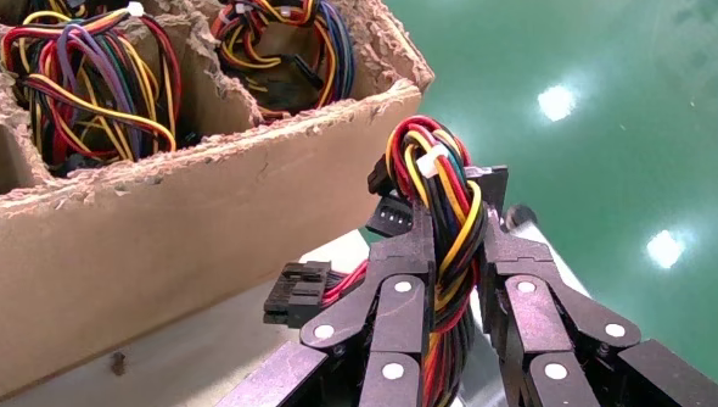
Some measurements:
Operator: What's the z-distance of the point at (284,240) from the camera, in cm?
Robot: 32.6 cm.
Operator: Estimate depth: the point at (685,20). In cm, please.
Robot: Roughly 236.3 cm from the viewpoint.
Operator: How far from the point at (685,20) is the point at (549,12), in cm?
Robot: Roughly 87.5 cm in a straight line.
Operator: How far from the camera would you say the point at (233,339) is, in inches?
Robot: Roughly 16.1 in from the viewpoint.
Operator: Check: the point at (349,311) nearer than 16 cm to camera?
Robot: Yep
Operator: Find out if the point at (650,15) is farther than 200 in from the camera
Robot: Nope
